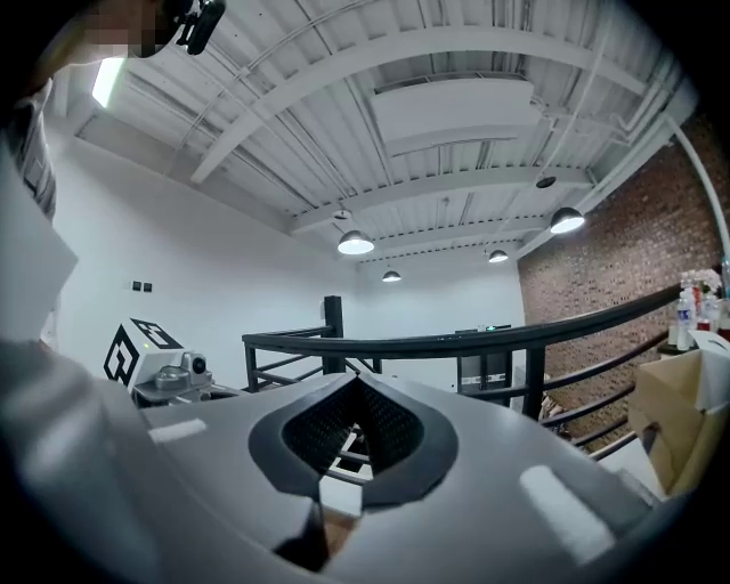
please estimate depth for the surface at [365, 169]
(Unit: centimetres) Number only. 214.5
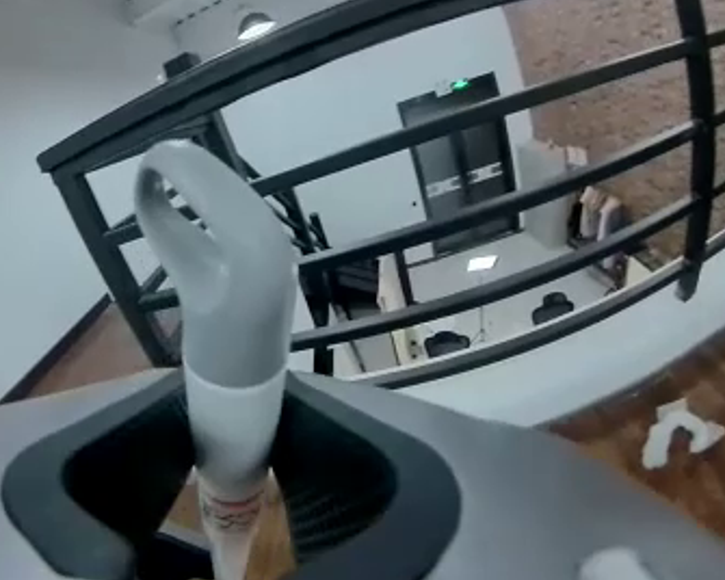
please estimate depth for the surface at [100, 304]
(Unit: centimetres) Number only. 193.9
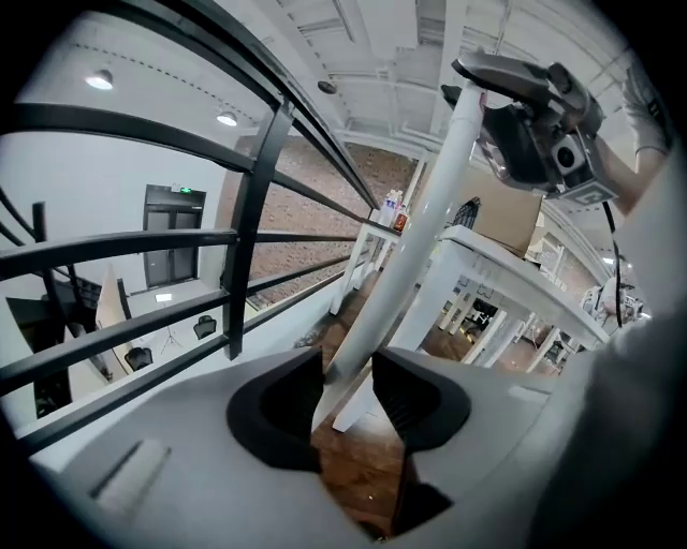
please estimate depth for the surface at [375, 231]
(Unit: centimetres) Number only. 104.0
